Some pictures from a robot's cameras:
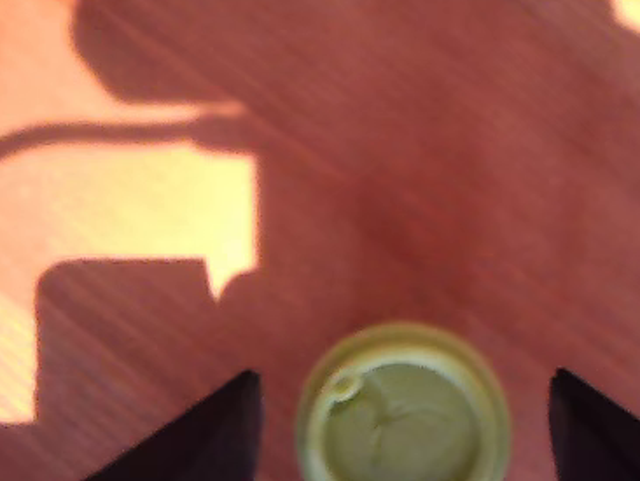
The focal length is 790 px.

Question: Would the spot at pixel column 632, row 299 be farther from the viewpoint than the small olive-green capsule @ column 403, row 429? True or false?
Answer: True.

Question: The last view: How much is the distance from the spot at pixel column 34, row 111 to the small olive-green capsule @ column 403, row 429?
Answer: From the spot at pixel column 34, row 111 to the small olive-green capsule @ column 403, row 429 it is 8.6cm.

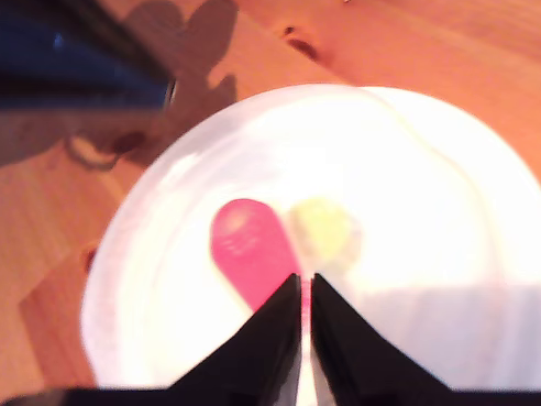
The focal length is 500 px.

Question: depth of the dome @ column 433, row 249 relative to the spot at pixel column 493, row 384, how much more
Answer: The depth of the dome @ column 433, row 249 minus the depth of the spot at pixel column 493, row 384 comes out to 2.7cm.

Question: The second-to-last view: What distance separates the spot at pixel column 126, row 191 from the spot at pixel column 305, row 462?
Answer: A straight line from the spot at pixel column 126, row 191 to the spot at pixel column 305, row 462 would be 6.0cm long.

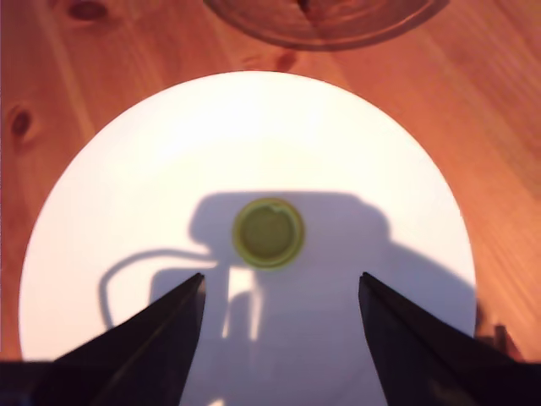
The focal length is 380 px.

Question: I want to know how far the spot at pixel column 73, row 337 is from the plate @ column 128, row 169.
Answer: The direct distance between the spot at pixel column 73, row 337 and the plate @ column 128, row 169 works out to 8.4cm.

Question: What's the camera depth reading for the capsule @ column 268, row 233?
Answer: In this image, the depth of the capsule @ column 268, row 233 is roughly 18.0cm.

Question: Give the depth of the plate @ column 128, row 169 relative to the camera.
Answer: Seen from the camera, the plate @ column 128, row 169 lies at a depth of 19.6cm.

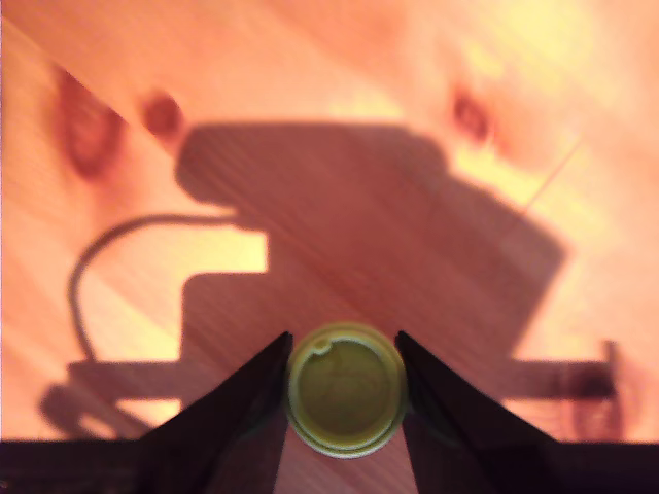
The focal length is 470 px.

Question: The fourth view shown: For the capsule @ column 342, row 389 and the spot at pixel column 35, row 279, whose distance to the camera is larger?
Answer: Comparing how far the capsule @ column 342, row 389 and the spot at pixel column 35, row 279 are from the camera, the farther is the spot at pixel column 35, row 279.

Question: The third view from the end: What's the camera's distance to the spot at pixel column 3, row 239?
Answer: From the lens, the spot at pixel column 3, row 239 is about 36.0cm away.

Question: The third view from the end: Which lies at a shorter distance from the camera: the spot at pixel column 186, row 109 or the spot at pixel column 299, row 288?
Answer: Comparing the spot at pixel column 186, row 109 and the spot at pixel column 299, row 288, the smaller distance from the camera belongs to the spot at pixel column 299, row 288.

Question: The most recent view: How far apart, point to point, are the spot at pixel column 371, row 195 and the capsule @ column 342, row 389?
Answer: The capsule @ column 342, row 389 lies at a distance from the spot at pixel column 371, row 195 of about 7.1cm.

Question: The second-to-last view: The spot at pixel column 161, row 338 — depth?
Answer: The spot at pixel column 161, row 338 is at a depth of 9.4cm.

